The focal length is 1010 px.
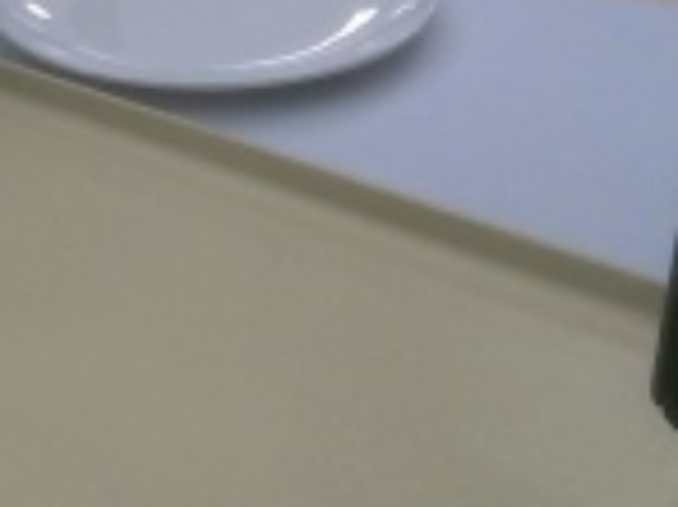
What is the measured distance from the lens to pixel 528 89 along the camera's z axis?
0.405m

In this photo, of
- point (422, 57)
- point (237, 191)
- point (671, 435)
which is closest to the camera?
point (671, 435)

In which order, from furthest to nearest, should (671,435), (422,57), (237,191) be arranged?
(422,57), (237,191), (671,435)

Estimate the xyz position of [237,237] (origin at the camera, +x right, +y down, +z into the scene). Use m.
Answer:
(-0.033, -0.005, 0.314)

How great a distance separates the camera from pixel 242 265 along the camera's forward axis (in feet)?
0.998

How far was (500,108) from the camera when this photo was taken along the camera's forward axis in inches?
15.48

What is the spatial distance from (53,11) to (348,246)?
0.688ft

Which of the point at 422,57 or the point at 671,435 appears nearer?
the point at 671,435

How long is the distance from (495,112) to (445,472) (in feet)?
0.587

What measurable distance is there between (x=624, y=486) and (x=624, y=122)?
6.95 inches

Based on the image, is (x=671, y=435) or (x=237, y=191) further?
(x=237, y=191)

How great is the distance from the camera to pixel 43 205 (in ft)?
1.052

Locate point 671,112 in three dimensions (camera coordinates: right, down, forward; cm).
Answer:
(12.3, -5.4, 39.7)

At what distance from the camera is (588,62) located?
42.6 cm

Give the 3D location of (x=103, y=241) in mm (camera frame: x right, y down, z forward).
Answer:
(-74, -4, 309)

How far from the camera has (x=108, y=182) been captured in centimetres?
33.4

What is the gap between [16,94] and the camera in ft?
1.224

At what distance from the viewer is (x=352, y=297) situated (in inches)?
11.68

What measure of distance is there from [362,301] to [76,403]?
3.44 inches

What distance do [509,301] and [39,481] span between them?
0.141 m

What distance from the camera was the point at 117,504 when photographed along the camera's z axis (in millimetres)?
234

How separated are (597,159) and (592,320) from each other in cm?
9.3
